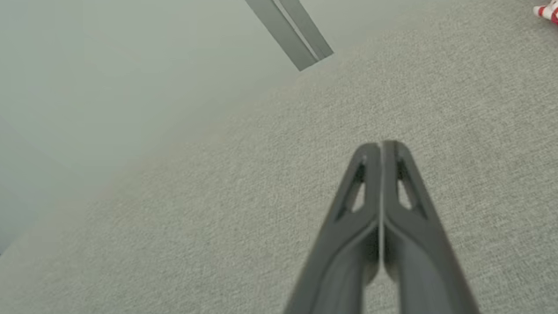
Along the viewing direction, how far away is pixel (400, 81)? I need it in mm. 331
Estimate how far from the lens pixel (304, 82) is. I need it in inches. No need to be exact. 18
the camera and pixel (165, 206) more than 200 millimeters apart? Yes.
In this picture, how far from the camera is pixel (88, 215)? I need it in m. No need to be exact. 0.56
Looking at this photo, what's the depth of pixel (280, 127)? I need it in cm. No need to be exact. 40
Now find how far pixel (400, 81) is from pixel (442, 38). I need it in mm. 58
